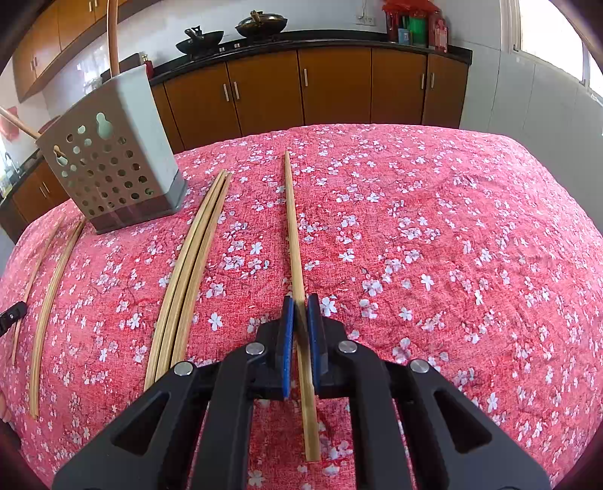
ok so the perforated utensil holder at [112, 158] and pixel [323, 339], which one is further away from the camera in this shot
(A) the perforated utensil holder at [112, 158] (B) pixel [323, 339]
(A) the perforated utensil holder at [112, 158]
Range to the tabletop at [452, 245]?
(A) 0.276 m (B) 0.963 m (C) 0.515 m (D) 0.148 m
(D) 0.148 m
So how far is the tabletop at [452, 245] from the perforated utensil holder at [112, 158]?
(A) 0.287 m (B) 0.882 m (C) 0.164 m (D) 0.503 m
(A) 0.287 m
Tell me how far into the scene pixel [160, 355] sits, measured from the camera.
(A) 0.051 m (B) 0.232 m (C) 0.109 m
(C) 0.109 m
In the actual world, pixel [323, 339] is how far from pixel [408, 219]?
(A) 0.066 m (B) 0.034 m (C) 0.129 m
(C) 0.129 m
